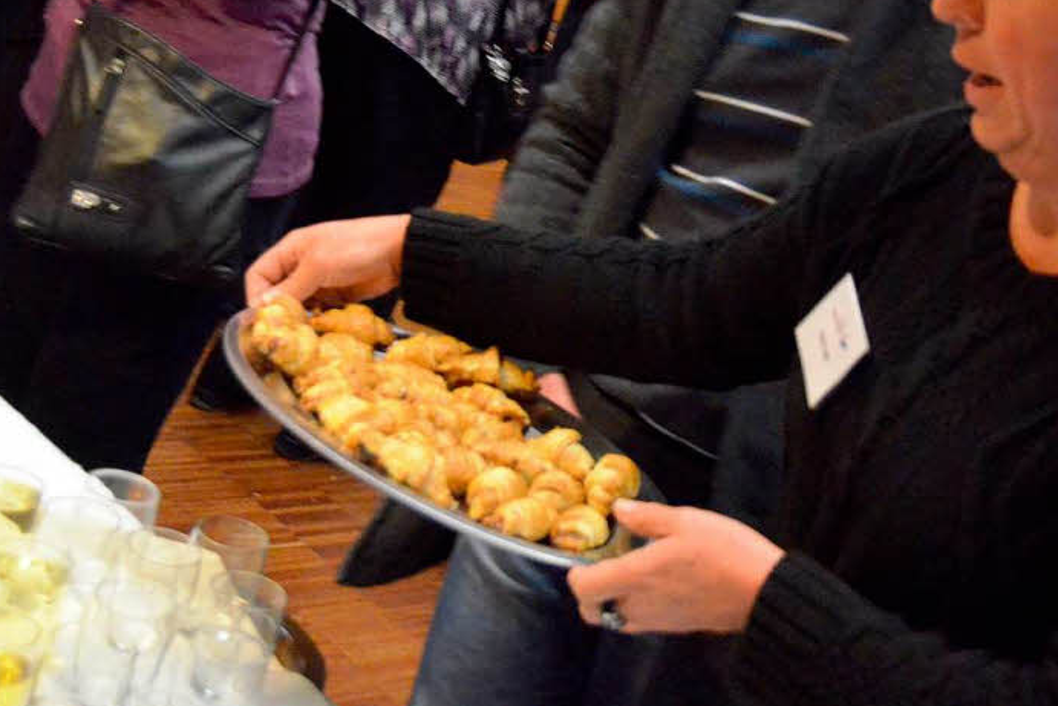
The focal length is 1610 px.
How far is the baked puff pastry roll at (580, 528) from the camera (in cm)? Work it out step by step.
Edge pixels: (552, 528), (611, 528)
Physical span across the line of sight ≈ 5.0 cm
Span in the image = 611 − 552 = 59 px
Depth = focal length × physical span / span in the image = 1610 × 5.0 / 59 = 136.4 cm
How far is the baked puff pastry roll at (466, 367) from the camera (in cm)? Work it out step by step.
Edge pixels: (436, 368), (500, 371)
Physical span across the line of sight ≈ 6.5 cm
Span in the image = √((500 − 436)² + (371 − 368)²) = 64 px
Depth = focal length × physical span / span in the image = 1610 × 6.5 / 64 = 163.5 cm
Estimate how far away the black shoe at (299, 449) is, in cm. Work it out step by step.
Edge pixels: (278, 432), (322, 461)
Physical span across the line of sight ≈ 11.6 cm
Span in the image = √((322 − 278)² + (461 − 432)²) = 53 px
Depth = focal length × physical span / span in the image = 1610 × 11.6 / 53 = 352.4 cm
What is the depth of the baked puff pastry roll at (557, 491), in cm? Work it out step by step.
Edge pixels: (533, 476), (585, 502)
Physical span across the line of sight ≈ 5.1 cm
Span in the image = √((585 − 533)² + (502 − 476)²) = 58 px
Depth = focal length × physical span / span in the image = 1610 × 5.1 / 58 = 141.6 cm
